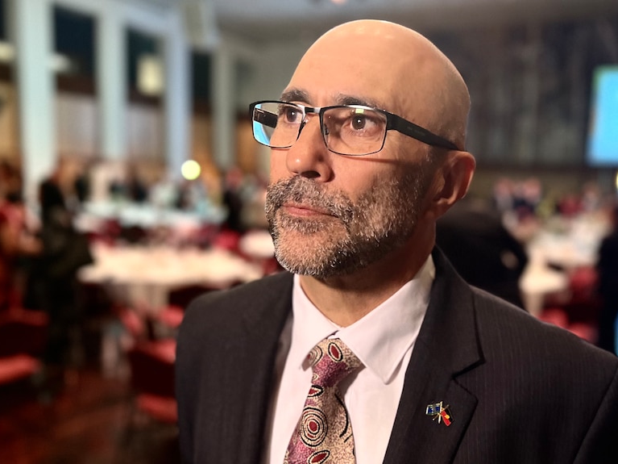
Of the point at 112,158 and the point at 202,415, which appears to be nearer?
the point at 202,415

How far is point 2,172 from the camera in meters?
8.00

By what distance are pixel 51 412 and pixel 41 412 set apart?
79 mm

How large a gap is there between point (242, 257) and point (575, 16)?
39.6ft

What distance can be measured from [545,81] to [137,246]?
12.4 meters

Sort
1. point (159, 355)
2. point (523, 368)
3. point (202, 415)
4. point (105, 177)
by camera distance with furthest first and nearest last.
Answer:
1. point (105, 177)
2. point (159, 355)
3. point (202, 415)
4. point (523, 368)

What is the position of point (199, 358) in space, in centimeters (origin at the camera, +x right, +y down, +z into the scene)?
(-24, 27, 120)

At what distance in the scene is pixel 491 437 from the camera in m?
0.91

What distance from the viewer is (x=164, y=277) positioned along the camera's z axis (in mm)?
4997

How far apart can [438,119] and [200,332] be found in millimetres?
671

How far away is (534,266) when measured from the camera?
5681 millimetres

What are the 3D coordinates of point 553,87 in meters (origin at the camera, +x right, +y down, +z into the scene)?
(6.38, -3.77, 14.49)

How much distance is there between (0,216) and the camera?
4284 millimetres

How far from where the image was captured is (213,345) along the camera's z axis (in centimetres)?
117

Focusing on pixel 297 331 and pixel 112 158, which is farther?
pixel 112 158

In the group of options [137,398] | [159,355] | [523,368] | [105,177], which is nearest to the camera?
[523,368]

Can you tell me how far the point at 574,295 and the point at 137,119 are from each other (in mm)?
11890

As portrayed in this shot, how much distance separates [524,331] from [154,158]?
48.1ft

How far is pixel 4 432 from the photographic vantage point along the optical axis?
12.6 feet

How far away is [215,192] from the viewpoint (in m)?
13.3

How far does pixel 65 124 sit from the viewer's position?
12.1 m

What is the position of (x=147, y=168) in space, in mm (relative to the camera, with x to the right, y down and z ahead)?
(-4170, -1648, 14454)

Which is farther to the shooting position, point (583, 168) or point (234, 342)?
point (583, 168)
